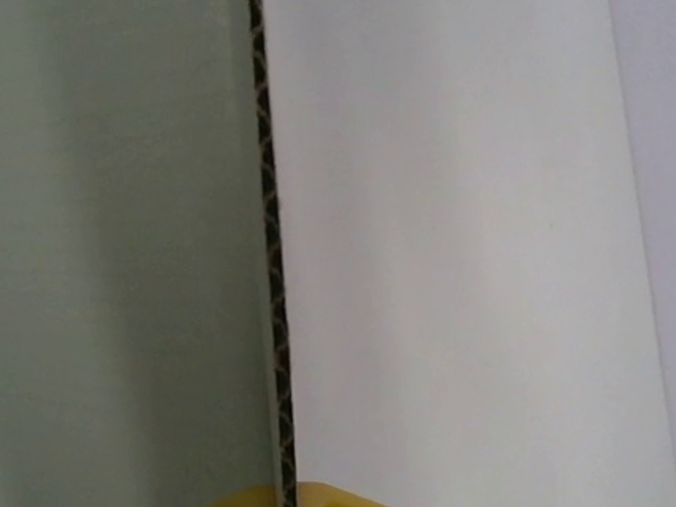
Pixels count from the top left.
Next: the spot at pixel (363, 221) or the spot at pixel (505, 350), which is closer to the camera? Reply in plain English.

Between the spot at pixel (363, 221) and the spot at pixel (505, 350), the one closer to the camera is the spot at pixel (363, 221).

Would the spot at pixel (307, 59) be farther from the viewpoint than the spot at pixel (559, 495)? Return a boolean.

false

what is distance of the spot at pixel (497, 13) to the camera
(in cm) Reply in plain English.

The z-distance from the camera to the spot at pixel (497, 13) is 34.7cm.

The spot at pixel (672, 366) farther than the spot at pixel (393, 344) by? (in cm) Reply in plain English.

Compared with the spot at pixel (393, 344), the spot at pixel (672, 366) is farther from the lens by 17.9cm.

